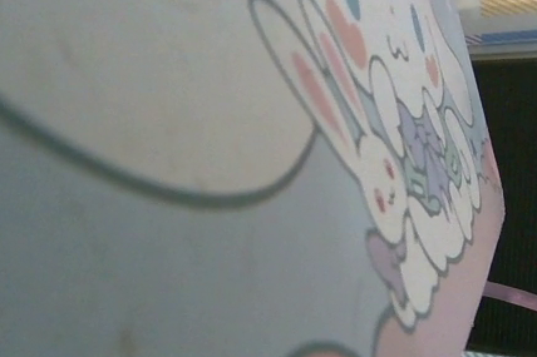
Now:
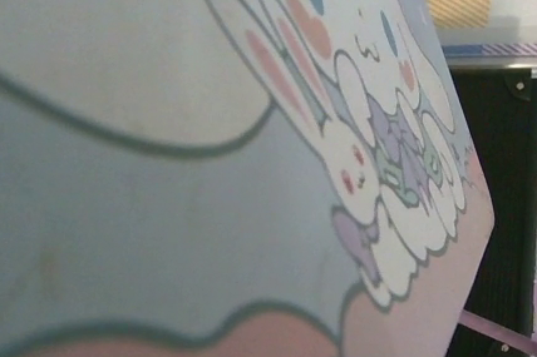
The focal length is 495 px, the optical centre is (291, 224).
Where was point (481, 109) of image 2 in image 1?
out of view
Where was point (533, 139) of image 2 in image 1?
out of view
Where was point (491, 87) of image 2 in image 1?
out of view
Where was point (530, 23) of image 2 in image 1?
out of view
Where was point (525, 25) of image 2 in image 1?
out of view
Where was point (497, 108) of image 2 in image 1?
out of view
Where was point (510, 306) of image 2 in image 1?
out of view
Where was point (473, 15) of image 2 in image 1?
out of view
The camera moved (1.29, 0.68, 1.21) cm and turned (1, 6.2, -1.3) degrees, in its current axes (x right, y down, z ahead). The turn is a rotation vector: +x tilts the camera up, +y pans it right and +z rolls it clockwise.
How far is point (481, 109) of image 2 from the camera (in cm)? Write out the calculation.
Match in image 1: out of view, so can't triangulate
Depth ≈ 48.5 cm
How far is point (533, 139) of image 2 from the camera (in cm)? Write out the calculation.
Match in image 1: out of view, so can't triangulate
Depth ≈ 46.9 cm
